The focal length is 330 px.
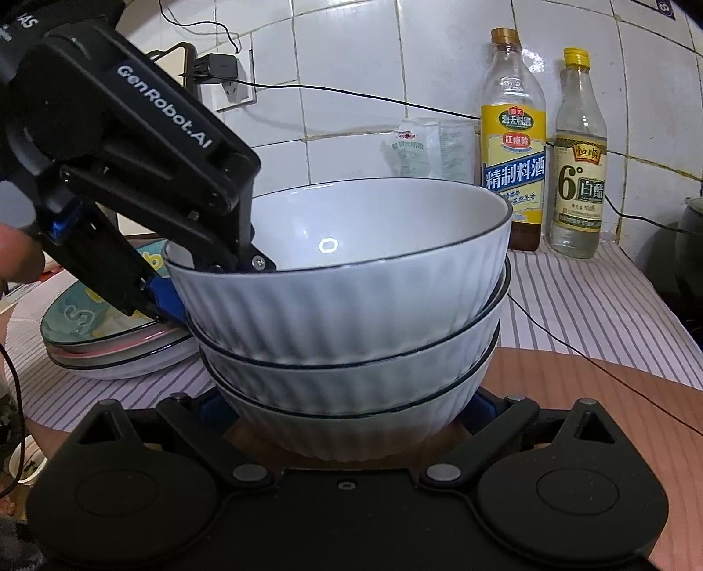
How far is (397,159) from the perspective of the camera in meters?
0.38

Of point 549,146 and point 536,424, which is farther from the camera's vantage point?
point 549,146

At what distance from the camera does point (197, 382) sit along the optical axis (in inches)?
7.19

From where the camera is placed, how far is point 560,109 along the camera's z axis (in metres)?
0.27

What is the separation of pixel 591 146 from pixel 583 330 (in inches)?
8.39

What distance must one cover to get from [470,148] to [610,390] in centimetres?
32.2

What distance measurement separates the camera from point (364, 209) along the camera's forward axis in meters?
0.15

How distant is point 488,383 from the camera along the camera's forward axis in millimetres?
165

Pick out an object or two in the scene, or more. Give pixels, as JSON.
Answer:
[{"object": "thin cable", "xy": [570, 346]}]

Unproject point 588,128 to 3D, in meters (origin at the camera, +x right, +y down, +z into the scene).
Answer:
(0.260, -0.191, 0.244)

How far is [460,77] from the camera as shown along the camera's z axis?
318 mm

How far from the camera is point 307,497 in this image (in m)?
0.05

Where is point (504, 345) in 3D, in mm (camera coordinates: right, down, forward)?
(101, 26, 193)

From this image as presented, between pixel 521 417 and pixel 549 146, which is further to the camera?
pixel 549 146

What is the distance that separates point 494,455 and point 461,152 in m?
0.38

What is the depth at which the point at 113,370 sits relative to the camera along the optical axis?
0.15 metres

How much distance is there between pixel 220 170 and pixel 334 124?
40.1 cm

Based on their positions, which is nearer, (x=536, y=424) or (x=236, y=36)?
(x=536, y=424)
